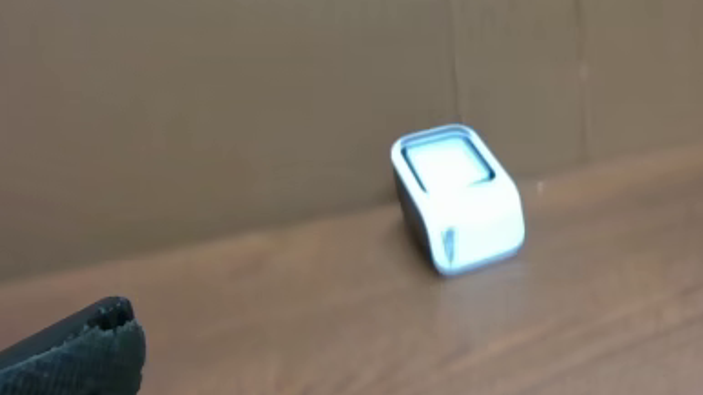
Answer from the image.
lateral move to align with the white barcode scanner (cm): right: 2.2
